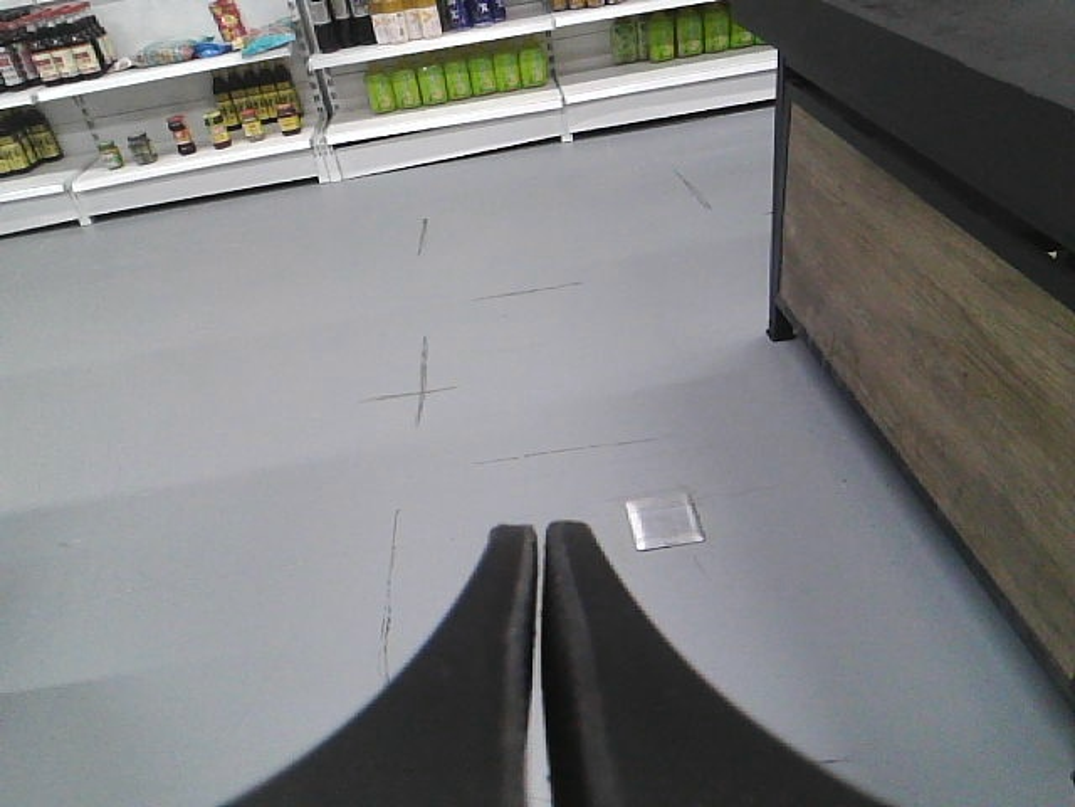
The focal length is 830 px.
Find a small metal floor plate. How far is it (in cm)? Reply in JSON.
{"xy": [664, 518], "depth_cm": 143.4}
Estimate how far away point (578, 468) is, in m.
1.581
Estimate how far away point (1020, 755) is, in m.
1.030
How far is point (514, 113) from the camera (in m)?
3.134
